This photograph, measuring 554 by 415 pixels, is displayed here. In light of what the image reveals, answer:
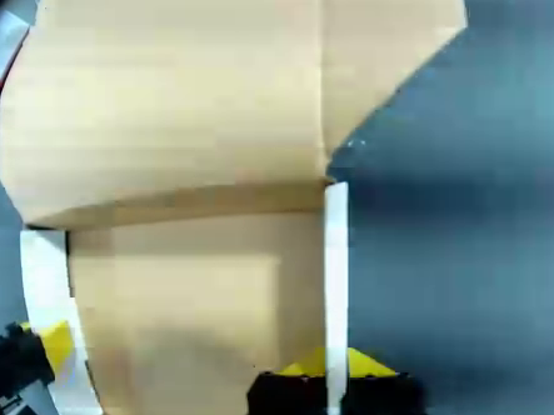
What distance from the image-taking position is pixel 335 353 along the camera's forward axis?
0.082 meters

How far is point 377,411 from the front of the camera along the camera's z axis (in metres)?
0.055

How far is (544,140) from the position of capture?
0.306 feet

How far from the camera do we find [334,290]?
0.090 m

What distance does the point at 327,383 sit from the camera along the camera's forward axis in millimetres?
78

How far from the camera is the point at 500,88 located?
0.103 m

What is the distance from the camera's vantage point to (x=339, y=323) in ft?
0.282

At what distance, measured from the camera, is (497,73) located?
0.338 feet
